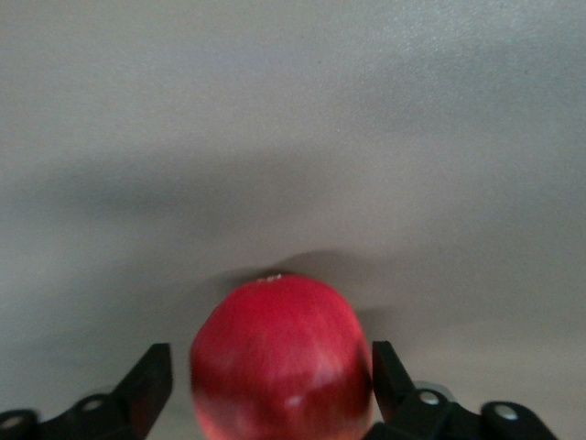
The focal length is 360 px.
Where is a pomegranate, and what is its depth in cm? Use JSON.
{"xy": [279, 357], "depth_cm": 12.5}
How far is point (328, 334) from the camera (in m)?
0.13
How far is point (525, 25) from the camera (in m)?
0.14
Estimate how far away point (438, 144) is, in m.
0.15
